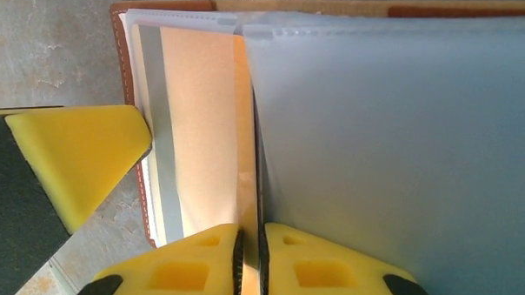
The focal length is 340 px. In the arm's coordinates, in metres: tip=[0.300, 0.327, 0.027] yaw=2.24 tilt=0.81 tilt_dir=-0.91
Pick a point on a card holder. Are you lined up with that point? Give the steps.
Card holder: pixel (316, 5)
Spot straight below the gripper: (251, 237)
Error right in the image ~ 0.009 m
Error up in the image ~ 0.062 m
Image right, in the arm's axes = (cos(yaw), sin(yaw)) = (cos(2.24), sin(2.24)) = (-0.620, 0.784)
Image up, in the arm's axes = (-sin(yaw), cos(yaw)) = (-0.784, -0.620)
Move = error right * image right + error up * image up = 0.009 * (-0.620, 0.784) + 0.062 * (-0.784, -0.620) = (-0.054, -0.031) m
New position = tip + move = (0.300, 0.327) + (-0.054, -0.031) = (0.246, 0.296) m
Length of the move = sqrt((-0.054)**2 + (-0.031)**2) = 0.062 m
Lined up (within 0.02 m)? 0.062 >= 0.02, so no
